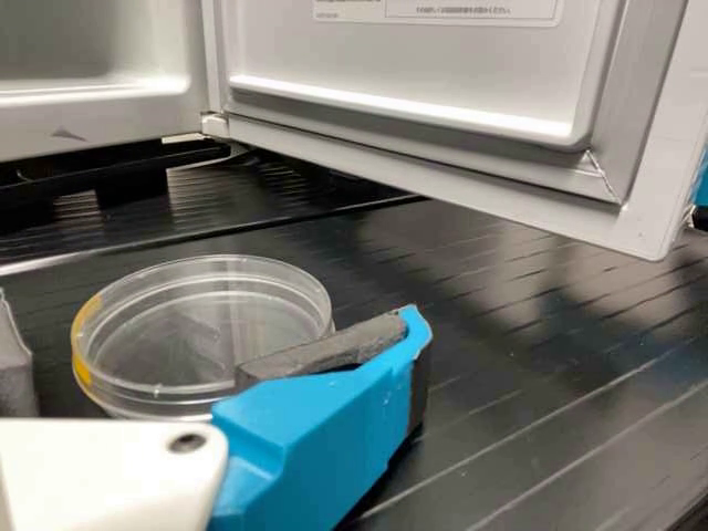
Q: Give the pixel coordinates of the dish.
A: (199, 332)
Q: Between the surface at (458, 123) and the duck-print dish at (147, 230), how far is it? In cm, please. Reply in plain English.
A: I can't answer that: there isn't a duck-print dish in the photo.
